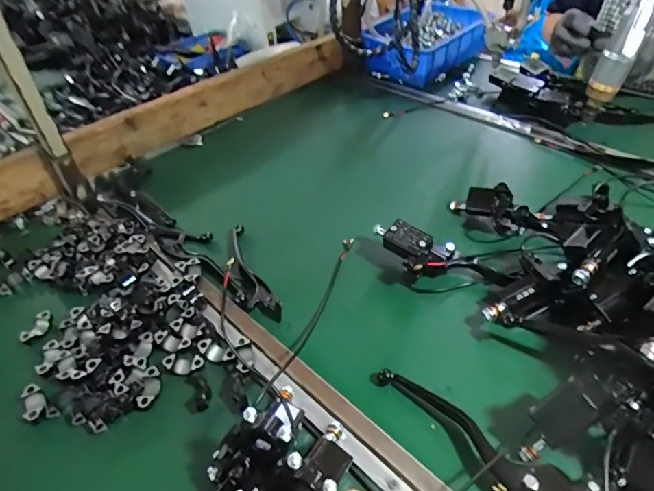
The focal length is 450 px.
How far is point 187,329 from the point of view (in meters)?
0.523

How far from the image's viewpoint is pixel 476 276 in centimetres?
57.8

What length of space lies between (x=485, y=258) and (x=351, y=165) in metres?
0.292

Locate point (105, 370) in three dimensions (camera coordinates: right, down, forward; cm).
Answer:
(-24.0, 13.5, 48.5)

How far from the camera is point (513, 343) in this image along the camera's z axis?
0.500 meters

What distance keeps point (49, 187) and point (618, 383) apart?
81.0cm

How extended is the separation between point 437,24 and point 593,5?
0.356 metres

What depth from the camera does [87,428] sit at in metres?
0.449

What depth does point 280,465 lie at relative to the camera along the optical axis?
14.29 inches

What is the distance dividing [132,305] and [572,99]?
80.3cm

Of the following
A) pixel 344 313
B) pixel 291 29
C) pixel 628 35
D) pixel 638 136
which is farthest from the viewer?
pixel 291 29

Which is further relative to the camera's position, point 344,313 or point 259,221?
point 259,221

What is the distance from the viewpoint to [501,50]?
0.802 metres

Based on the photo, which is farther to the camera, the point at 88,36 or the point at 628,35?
the point at 88,36

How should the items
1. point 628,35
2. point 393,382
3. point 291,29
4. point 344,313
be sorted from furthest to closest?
point 291,29 → point 628,35 → point 344,313 → point 393,382

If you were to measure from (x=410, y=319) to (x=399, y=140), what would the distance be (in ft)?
1.384

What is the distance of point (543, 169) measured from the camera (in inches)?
28.99

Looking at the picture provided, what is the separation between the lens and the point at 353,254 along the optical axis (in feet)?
2.012

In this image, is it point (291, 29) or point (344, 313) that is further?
point (291, 29)

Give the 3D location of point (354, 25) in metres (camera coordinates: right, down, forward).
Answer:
(0.061, -0.499, 1.014)

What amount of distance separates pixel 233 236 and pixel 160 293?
13.9cm

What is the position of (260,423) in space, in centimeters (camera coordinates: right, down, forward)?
(-5.4, 14.5, 36.4)

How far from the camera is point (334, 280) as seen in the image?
578 millimetres
